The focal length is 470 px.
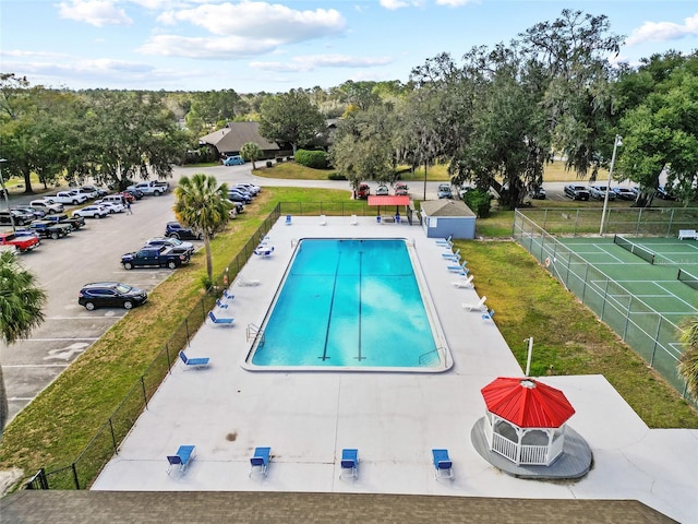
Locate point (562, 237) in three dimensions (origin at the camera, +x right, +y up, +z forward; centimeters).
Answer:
(1482, 171, 3300)

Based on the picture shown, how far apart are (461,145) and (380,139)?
307 inches

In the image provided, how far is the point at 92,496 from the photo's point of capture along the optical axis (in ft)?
35.1

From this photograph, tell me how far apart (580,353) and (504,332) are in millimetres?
2963

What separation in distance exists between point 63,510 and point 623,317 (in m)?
19.8

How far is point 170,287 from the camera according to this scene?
25.6 m

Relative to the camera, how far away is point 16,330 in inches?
540

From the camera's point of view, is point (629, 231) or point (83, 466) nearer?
point (83, 466)

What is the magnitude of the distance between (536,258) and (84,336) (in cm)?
2458

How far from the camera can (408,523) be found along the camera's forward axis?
972 centimetres

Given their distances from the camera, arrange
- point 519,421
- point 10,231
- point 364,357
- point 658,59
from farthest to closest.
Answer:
point 658,59, point 10,231, point 364,357, point 519,421

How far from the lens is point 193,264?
2911 centimetres

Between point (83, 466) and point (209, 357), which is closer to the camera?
point (83, 466)

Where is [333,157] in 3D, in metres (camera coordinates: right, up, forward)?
(-1.77, 11.69, 53.25)

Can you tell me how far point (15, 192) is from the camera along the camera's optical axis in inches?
2015

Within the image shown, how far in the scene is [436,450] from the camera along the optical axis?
12406 millimetres

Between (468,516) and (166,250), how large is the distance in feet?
78.6

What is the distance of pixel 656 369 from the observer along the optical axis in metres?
16.8

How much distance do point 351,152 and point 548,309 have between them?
80.8ft

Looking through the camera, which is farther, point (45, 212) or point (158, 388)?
point (45, 212)

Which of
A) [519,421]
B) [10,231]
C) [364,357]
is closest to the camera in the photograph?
[519,421]

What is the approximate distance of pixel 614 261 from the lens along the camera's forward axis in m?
27.8

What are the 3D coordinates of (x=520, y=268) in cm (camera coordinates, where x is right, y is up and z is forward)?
(996, -35, 2753)
